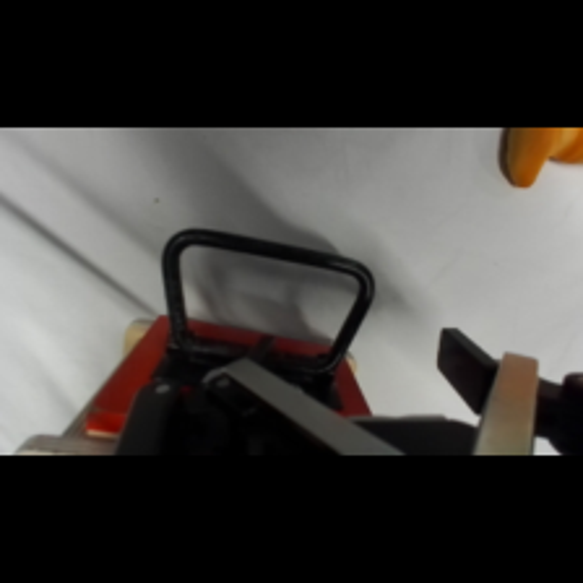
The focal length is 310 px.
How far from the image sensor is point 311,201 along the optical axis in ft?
0.620

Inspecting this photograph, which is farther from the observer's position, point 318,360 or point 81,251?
point 81,251

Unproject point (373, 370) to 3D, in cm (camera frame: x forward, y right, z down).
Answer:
(23.2, 6.0, 5.6)

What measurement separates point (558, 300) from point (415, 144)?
157 millimetres

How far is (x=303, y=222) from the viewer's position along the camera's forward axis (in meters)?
0.192

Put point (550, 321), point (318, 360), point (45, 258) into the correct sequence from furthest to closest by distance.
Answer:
point (550, 321) > point (45, 258) > point (318, 360)

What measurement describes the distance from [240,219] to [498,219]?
0.165 metres

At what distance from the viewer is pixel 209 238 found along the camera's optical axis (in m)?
0.148

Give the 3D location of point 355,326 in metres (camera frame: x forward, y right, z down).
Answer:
(0.163, 0.032, 0.016)

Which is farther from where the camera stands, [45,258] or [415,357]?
[415,357]

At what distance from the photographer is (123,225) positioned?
184 millimetres

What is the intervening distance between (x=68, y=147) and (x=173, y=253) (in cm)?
9.2

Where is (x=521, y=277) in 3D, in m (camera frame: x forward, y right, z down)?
(0.218, 0.159, -0.013)

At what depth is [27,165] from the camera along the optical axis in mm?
169

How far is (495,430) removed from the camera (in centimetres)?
7.7

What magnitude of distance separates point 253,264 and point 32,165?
12.9 cm

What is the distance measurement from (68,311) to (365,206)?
19.6 centimetres

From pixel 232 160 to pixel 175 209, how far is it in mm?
44

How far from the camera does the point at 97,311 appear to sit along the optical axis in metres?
0.199

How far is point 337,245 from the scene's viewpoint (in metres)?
0.199

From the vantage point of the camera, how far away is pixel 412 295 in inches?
8.46

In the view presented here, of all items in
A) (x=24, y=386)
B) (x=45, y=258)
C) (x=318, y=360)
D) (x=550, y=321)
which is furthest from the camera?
(x=550, y=321)

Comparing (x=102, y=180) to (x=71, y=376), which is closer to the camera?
(x=102, y=180)
